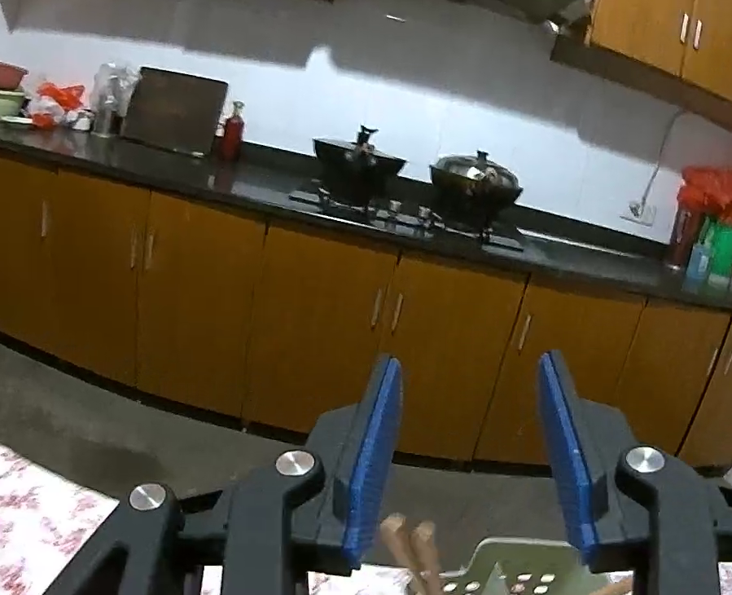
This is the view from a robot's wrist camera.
> What distance separates pixel x=685, y=150 from the camera (centimetres)? Round it. Spell it out.
one hundred eighty centimetres
> Distance of pixel x=196, y=58 from the lens (centimetres)? Round it. Spell it out.
one hundred seventy-nine centimetres
> Camera-to-pixel x=222, y=275 range (centimetres)? Round it. Spell it out.
one hundred forty-four centimetres
> What's the depth of pixel x=370, y=347 in this frame (centimetres)? Round it. Spell it out.
one hundred forty-nine centimetres
